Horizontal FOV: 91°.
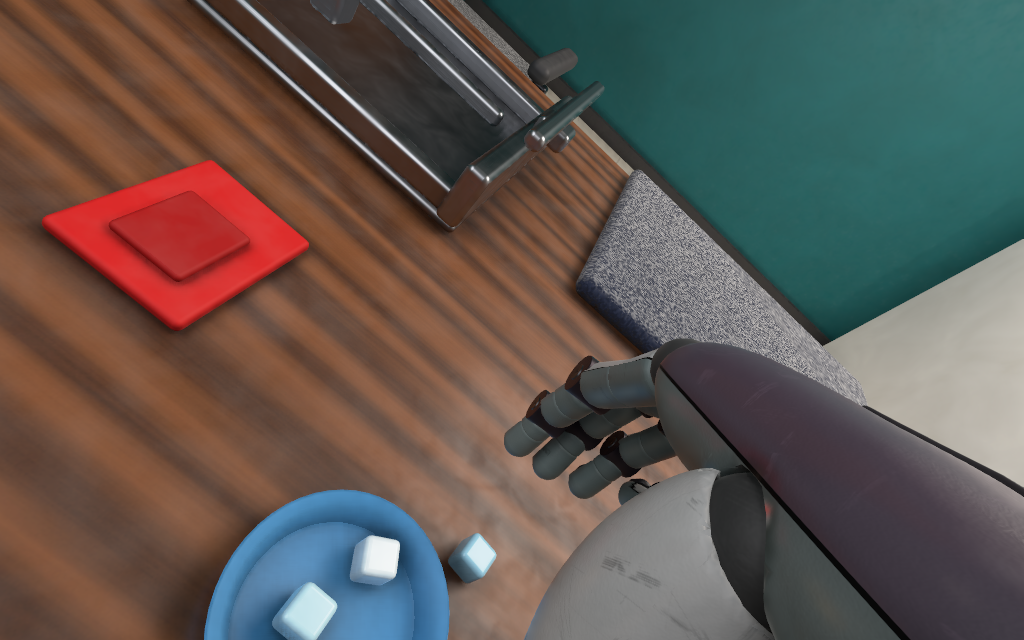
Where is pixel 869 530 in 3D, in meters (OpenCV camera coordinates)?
(0.041, 0.024, 0.058)

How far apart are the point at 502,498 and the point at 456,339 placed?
0.159 meters

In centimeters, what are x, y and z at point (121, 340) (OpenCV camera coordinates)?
(-25.1, 1.3, 32.4)

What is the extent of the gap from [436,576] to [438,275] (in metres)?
0.301

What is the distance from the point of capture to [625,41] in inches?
125.50

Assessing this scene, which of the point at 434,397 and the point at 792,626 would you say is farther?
the point at 434,397

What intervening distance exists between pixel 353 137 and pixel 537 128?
207 millimetres

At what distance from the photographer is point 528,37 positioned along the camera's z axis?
11.035 ft

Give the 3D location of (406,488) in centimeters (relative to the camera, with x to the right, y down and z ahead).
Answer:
(-8.0, 12.8, 38.4)

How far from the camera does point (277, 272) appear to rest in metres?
0.423

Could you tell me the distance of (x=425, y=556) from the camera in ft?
1.115

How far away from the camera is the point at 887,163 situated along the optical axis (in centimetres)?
306.3

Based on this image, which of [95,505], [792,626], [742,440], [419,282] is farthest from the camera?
[419,282]

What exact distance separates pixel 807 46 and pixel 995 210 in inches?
59.08

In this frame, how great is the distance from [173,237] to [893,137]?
3763 millimetres

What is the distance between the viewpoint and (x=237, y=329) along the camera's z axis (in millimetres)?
374

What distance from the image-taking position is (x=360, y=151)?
0.568 meters

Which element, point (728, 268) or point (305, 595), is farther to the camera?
point (728, 268)

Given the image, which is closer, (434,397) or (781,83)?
(434,397)

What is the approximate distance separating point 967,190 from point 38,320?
4100mm

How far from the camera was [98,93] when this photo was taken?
1.366 ft

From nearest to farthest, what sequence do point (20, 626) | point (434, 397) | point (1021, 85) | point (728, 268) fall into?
1. point (20, 626)
2. point (434, 397)
3. point (728, 268)
4. point (1021, 85)

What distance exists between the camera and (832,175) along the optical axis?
3194 mm
